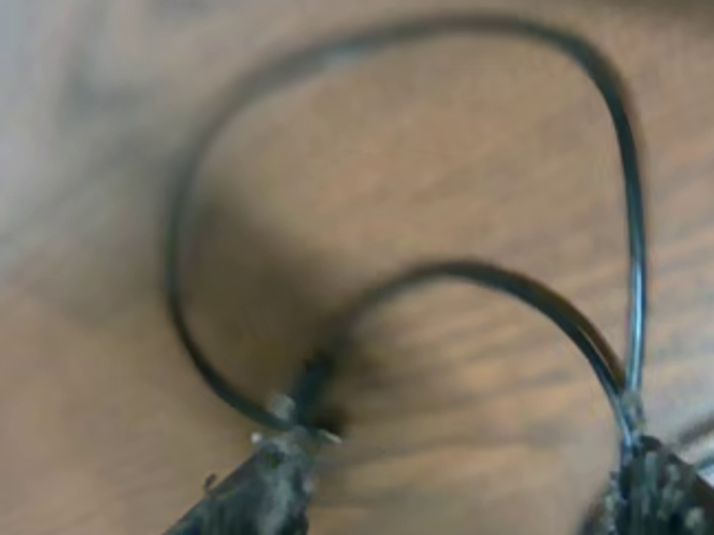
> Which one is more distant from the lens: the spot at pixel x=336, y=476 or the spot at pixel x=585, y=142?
The spot at pixel x=336, y=476.
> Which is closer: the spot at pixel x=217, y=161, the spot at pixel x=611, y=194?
The spot at pixel x=611, y=194.
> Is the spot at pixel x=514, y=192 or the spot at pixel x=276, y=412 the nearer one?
The spot at pixel x=514, y=192.
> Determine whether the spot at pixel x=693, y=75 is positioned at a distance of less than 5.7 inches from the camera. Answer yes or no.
No.
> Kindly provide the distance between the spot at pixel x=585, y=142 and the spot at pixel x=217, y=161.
6.8 inches.
